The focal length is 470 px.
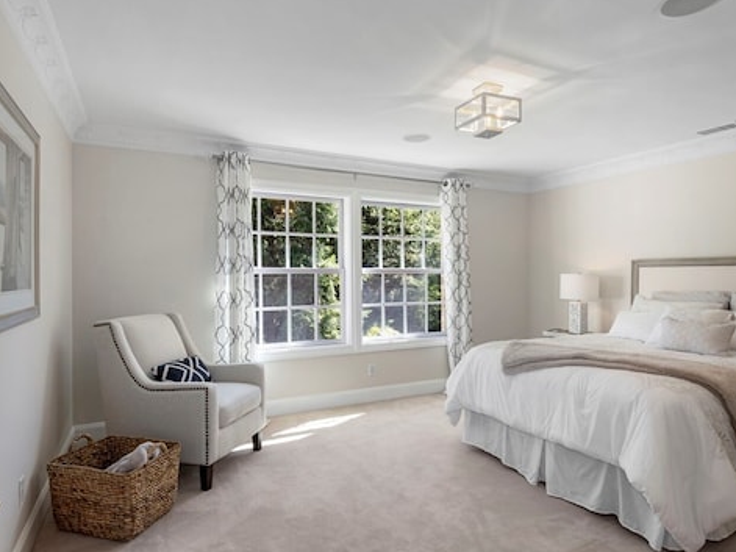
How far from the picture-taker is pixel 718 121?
3.65 m

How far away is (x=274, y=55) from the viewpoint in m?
2.53

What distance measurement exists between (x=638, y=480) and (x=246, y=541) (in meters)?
1.86

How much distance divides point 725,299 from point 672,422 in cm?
223

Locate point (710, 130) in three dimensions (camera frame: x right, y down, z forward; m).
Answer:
(2.76, -1.17, 3.86)

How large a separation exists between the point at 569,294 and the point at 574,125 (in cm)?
185

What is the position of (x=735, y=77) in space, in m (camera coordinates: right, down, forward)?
(2.20, -1.19, 2.86)

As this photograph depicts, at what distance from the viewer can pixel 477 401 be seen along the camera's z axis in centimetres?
341

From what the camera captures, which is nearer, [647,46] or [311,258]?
[647,46]

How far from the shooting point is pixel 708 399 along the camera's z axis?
7.74 feet

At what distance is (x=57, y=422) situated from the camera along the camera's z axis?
118 inches

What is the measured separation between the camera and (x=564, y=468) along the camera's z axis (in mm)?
2783

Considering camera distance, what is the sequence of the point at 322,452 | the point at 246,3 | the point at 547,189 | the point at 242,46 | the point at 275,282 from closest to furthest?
the point at 246,3
the point at 242,46
the point at 322,452
the point at 275,282
the point at 547,189

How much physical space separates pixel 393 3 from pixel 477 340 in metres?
4.08

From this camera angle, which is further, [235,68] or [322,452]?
[322,452]

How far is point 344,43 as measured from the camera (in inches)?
94.9

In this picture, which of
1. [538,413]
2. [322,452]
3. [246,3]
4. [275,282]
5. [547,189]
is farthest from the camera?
[547,189]

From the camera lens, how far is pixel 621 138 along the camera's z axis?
13.5 feet

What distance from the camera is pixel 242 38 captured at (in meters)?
2.35

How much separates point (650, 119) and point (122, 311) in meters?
4.38

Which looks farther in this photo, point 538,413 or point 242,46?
point 538,413

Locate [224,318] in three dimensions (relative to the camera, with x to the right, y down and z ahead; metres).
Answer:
(-1.23, 0.36, 4.03)

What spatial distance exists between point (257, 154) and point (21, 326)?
257cm
